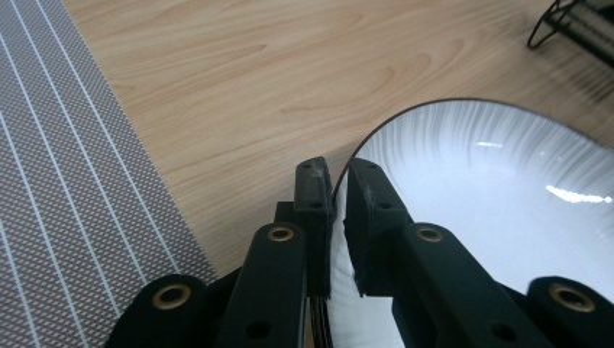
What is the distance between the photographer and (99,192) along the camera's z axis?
0.145m

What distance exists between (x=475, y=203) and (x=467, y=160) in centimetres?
2.3

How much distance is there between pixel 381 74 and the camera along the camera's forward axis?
22.9cm

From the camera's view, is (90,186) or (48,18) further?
(48,18)

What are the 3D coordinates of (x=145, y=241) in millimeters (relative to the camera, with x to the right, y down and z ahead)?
(-71, 29, 138)

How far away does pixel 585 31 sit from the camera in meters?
0.276

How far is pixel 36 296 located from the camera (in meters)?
0.120

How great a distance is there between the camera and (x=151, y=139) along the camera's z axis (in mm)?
165

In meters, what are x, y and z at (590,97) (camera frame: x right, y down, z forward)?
(0.241, -0.065, 0.266)

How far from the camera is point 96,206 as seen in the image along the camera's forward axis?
0.141 metres

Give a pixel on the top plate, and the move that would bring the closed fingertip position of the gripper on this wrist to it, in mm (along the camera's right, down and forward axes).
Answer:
[500,189], offset (93, 0, 53)

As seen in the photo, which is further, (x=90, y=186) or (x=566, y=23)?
(x=566, y=23)

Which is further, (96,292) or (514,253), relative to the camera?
(514,253)

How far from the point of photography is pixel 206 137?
0.173m

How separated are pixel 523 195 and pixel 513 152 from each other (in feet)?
0.078

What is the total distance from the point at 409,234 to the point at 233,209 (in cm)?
10.2

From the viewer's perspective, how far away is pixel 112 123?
0.544ft

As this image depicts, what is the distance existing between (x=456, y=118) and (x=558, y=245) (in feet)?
0.287
